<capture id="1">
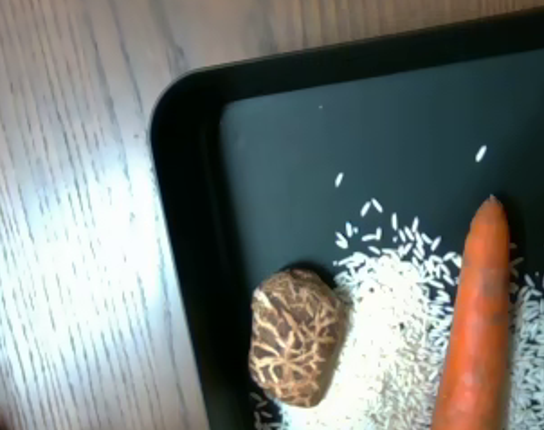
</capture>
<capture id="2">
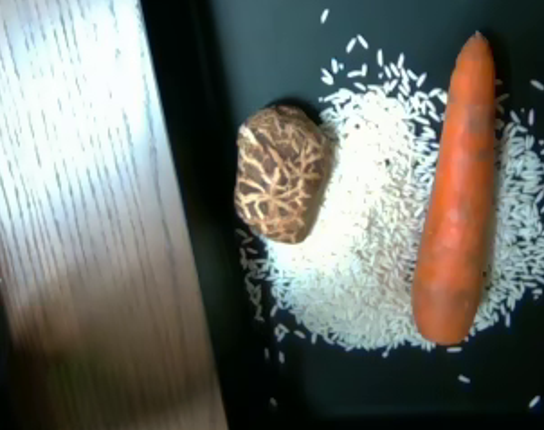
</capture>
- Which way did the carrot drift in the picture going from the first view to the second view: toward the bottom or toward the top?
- Toward the top.
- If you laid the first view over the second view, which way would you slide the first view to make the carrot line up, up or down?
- Up.
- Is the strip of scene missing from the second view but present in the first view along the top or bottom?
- Top.
